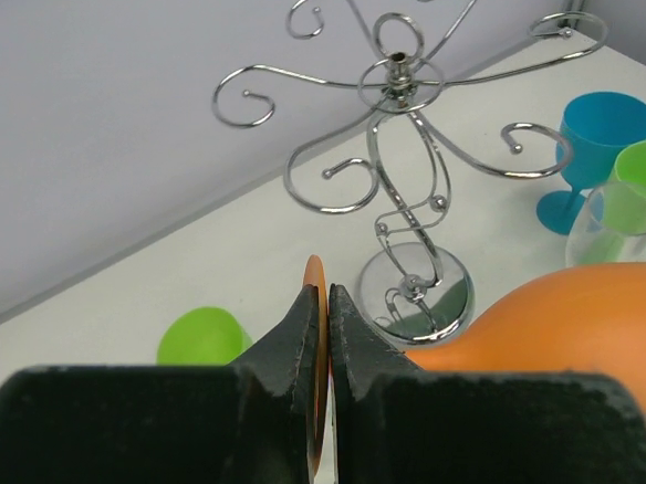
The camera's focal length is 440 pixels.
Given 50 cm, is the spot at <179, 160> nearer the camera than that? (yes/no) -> no
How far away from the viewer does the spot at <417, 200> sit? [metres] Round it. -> around 0.63 m
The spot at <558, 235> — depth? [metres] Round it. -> around 0.56 m
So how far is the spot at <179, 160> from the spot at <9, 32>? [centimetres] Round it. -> around 25 cm
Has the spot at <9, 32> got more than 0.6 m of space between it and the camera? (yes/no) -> no
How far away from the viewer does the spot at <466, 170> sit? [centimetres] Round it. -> around 65 cm
